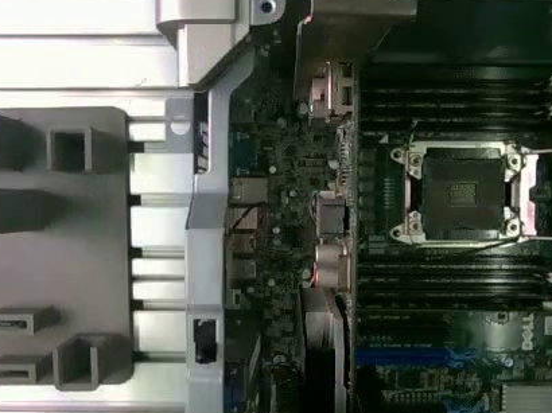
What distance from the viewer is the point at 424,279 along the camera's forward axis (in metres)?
0.372

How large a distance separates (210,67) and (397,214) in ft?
0.632

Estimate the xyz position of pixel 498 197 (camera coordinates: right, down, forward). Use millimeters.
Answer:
(157, -7, 367)

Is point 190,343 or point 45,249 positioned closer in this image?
point 190,343

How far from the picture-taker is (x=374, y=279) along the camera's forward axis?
374 millimetres

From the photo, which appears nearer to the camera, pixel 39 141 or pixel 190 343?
pixel 190 343

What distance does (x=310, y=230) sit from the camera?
1.238ft

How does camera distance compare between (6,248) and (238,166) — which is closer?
(238,166)

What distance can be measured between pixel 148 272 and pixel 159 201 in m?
0.055

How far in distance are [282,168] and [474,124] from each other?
0.139 metres

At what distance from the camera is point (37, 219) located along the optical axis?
39.7cm

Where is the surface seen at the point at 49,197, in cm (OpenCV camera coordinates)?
(-16.9, -0.7, 40.3)

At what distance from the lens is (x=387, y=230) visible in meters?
0.374

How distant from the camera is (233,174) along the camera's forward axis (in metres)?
0.369

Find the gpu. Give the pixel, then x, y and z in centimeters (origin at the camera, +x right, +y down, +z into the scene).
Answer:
[330,339], at (1.4, 3.5, 13.8)

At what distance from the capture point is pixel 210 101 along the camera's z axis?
246mm

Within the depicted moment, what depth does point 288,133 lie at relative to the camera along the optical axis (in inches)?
14.88

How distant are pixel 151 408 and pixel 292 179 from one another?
205 millimetres
